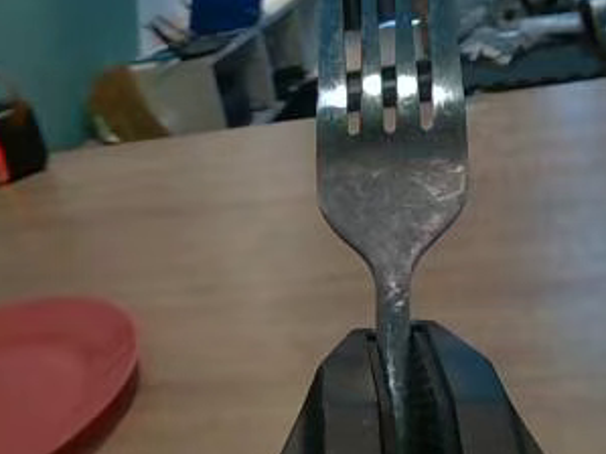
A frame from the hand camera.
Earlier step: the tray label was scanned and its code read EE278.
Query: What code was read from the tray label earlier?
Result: EE278
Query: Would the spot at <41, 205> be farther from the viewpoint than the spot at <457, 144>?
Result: yes
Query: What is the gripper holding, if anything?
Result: A fork
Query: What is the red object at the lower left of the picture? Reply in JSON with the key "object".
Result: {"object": "plate"}
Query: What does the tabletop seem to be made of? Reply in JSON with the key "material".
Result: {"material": "wood"}
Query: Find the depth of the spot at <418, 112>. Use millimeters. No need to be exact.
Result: The spot at <418, 112> appears at a camera distance of 126mm.
